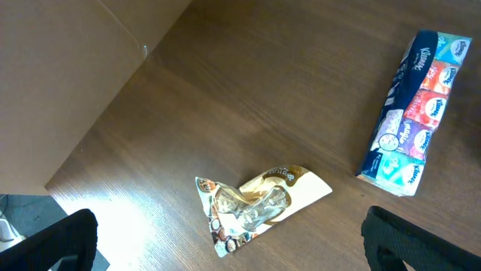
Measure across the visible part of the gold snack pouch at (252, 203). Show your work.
True size ≈ 20.0 cm
Edge pixels: (206, 217), (325, 182)
Size in the image = √((325 - 206)² + (217 - 182)²) = 124 px
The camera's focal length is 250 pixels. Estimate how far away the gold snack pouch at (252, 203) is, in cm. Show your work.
Distance from the camera = focal length × true size / size in the image = 250 × 20.0 / 124 = 40.3 cm
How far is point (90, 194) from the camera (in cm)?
51.5
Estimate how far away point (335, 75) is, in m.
0.470
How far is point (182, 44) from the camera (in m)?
0.574
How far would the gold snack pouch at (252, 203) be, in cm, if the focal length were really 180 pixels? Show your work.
Distance from the camera = focal length × true size / size in the image = 180 × 20.0 / 124 = 29.0 cm
